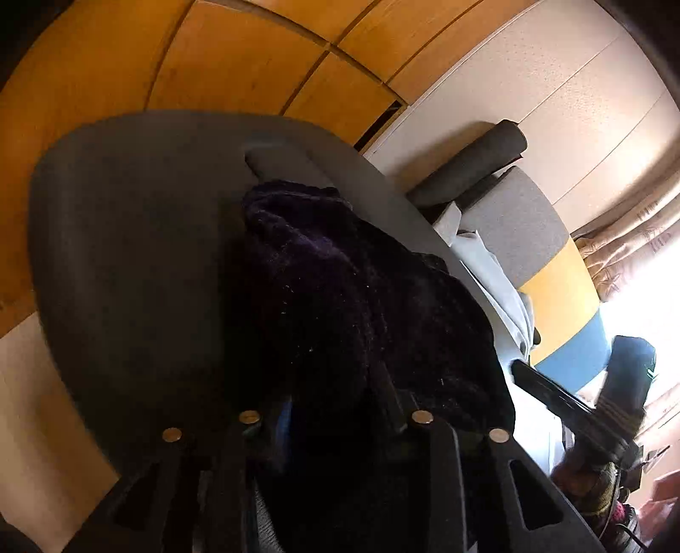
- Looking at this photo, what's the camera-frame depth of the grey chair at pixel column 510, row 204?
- 30.5 inches.
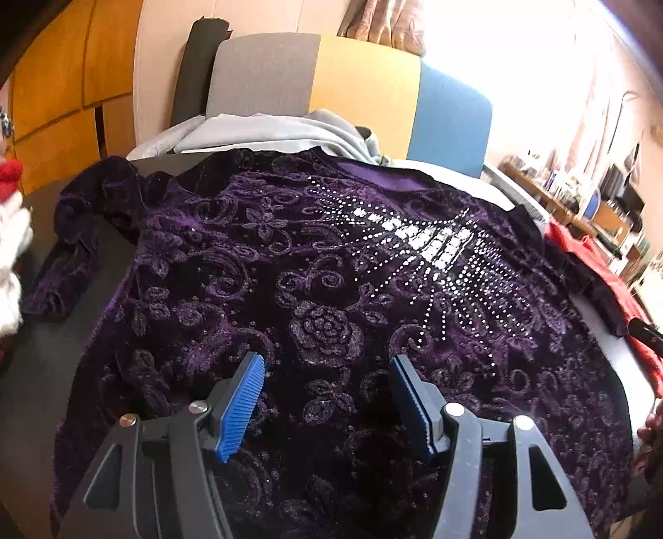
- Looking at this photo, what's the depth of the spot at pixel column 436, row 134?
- 30.8 inches.
